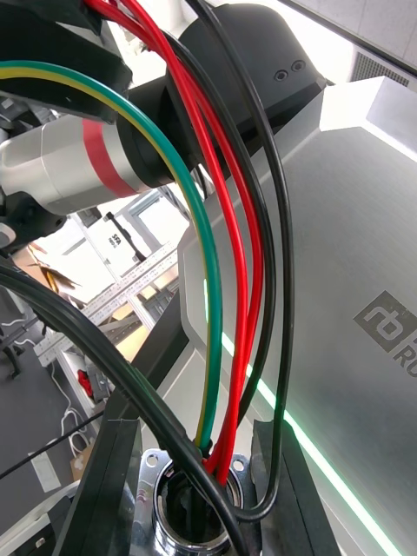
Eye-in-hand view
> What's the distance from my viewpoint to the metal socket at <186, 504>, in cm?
8.3
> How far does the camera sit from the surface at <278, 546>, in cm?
7.0
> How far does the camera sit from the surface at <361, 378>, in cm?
12.9
